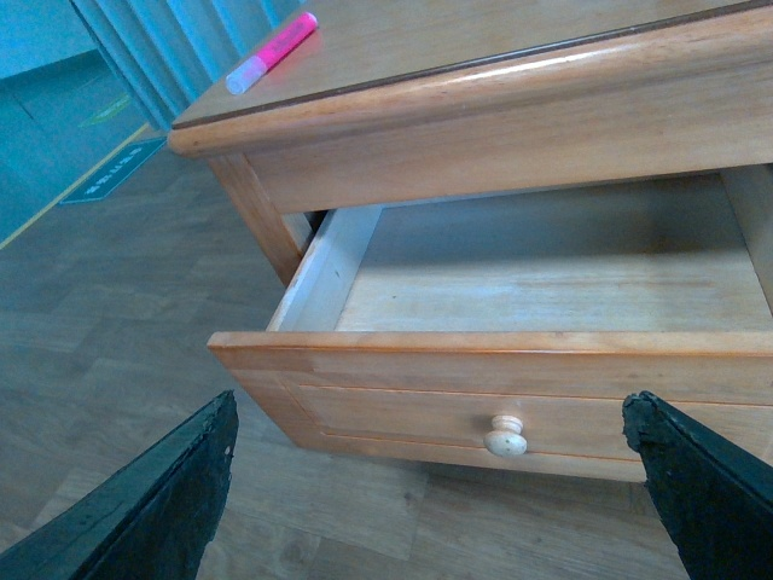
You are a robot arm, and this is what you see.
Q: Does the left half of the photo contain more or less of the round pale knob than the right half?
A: less
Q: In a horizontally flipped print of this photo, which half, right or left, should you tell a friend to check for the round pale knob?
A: left
